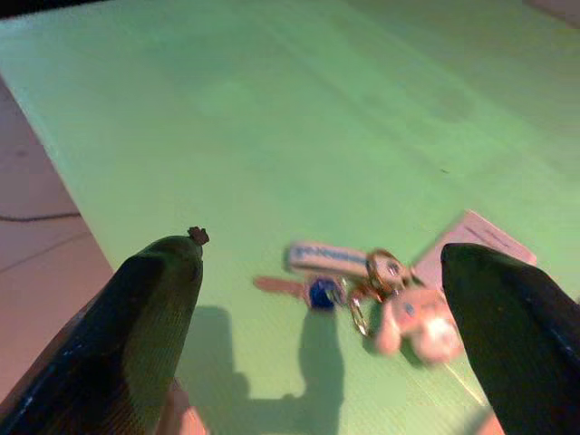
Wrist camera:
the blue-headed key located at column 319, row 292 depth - 18.9 centimeters
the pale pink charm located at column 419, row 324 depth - 16.9 centimeters
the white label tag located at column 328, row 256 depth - 19.4 centimeters
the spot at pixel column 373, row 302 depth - 18.9 centimeters
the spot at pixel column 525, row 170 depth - 28.0 centimeters
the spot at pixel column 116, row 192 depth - 21.7 centimeters
